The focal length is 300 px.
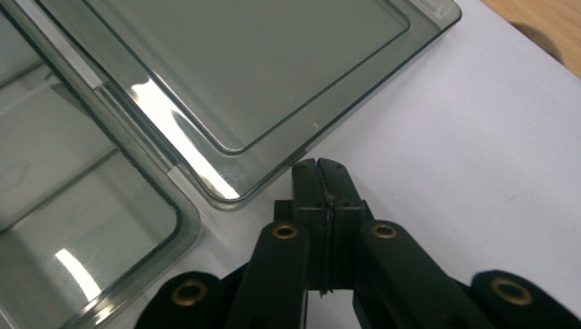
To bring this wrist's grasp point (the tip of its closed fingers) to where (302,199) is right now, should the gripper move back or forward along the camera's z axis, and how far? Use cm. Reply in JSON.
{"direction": "back", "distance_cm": 3.1}

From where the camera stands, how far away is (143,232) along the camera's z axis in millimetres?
104

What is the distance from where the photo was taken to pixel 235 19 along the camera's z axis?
131 mm

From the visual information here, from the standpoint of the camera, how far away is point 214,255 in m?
0.10

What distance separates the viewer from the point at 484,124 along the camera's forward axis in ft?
0.43

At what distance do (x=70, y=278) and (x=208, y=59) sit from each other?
0.09m

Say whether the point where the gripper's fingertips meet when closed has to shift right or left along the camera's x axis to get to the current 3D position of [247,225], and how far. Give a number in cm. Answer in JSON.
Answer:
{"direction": "left", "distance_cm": 2.4}

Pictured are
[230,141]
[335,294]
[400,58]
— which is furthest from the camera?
[400,58]

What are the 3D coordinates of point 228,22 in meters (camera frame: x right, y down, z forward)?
(-0.027, -0.062, 0.130)

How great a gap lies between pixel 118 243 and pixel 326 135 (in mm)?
86

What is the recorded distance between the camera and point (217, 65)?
123 mm

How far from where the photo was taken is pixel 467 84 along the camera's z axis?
13.7 centimetres

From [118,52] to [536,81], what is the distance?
0.616 ft

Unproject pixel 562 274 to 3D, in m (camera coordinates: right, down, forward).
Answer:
(0.106, 0.043, 0.115)

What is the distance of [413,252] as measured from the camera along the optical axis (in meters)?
0.06

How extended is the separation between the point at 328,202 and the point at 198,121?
6.3 cm

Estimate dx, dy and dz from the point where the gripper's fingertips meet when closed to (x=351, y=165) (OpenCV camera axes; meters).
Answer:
(0.016, -0.006, 0.007)

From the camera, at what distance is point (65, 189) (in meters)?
0.10

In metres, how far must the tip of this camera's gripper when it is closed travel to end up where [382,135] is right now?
0.04

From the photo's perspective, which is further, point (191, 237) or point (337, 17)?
point (337, 17)

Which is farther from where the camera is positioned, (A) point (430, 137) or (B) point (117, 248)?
(A) point (430, 137)

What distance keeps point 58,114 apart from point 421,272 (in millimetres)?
133

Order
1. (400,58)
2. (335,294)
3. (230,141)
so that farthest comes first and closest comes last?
(400,58) > (230,141) > (335,294)

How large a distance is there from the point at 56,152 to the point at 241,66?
0.252 ft

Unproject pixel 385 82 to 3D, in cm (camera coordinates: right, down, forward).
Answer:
(4.2, -3.6, 13.2)

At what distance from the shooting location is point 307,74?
12.7 centimetres
